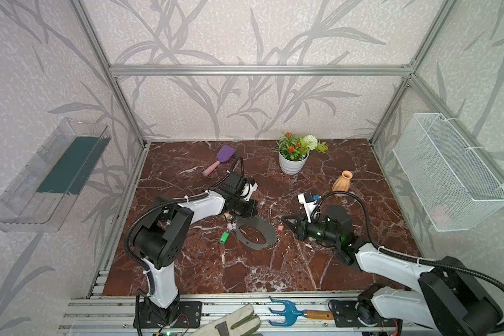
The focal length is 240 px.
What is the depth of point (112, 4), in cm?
79.9
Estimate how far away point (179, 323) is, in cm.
72.7
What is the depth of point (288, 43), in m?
0.906
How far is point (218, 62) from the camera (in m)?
0.955
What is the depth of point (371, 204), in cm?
100.7
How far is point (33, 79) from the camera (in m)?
0.650
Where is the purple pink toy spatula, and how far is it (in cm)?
(226, 152), 116.3 cm
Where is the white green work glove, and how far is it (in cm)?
(237, 335), 71.0 cm
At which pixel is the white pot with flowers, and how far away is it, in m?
(294, 152), 0.994 m
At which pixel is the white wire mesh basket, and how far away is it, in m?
(465, 196), 0.615 m
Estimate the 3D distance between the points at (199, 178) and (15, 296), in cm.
66.0
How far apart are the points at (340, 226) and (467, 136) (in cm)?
48.6
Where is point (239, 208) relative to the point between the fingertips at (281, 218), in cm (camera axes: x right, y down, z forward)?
-14.1, -3.5, -0.2
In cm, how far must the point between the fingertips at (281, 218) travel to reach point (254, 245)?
16.0
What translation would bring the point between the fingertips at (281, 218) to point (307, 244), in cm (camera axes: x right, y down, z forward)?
10.4, 11.0, 6.7
